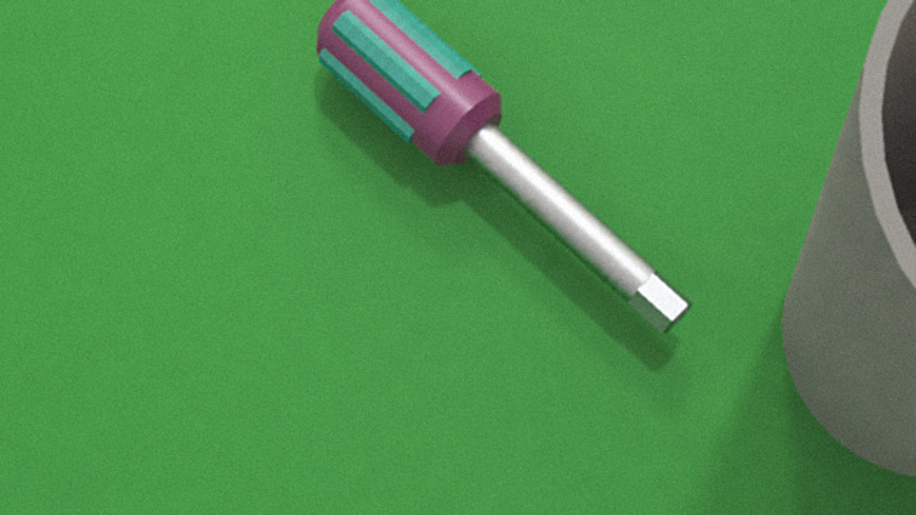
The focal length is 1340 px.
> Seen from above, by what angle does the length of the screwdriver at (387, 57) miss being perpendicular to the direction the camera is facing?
44 degrees
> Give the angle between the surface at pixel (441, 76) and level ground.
9 degrees
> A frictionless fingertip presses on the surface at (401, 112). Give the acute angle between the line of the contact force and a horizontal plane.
37 degrees
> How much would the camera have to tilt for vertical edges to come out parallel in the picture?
73 degrees
